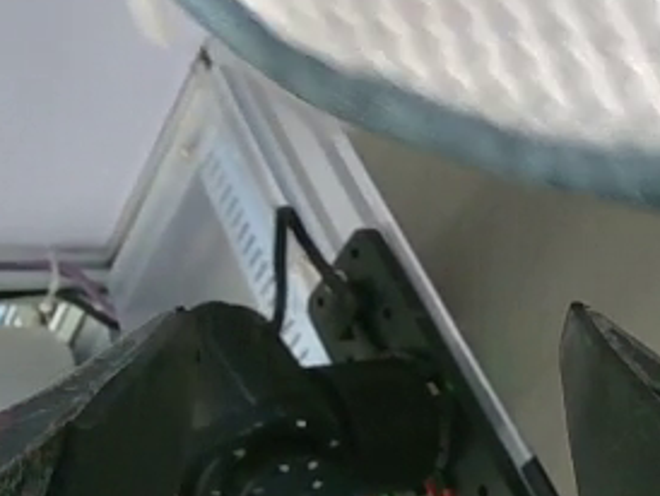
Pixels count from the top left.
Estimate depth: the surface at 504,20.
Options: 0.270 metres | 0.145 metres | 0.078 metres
0.078 metres

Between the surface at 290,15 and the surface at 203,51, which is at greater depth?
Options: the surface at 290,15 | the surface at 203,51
the surface at 203,51

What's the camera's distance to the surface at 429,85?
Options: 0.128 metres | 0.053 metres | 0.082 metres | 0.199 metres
0.082 metres

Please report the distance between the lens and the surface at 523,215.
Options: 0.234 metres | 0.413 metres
0.413 metres

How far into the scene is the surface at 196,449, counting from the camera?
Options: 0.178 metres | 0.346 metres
0.346 metres

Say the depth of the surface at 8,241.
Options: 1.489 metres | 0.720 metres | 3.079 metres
0.720 metres

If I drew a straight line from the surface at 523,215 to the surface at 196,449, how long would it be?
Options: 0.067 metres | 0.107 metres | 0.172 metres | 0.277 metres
0.172 metres

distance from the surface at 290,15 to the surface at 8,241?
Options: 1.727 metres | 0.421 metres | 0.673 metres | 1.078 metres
0.673 metres

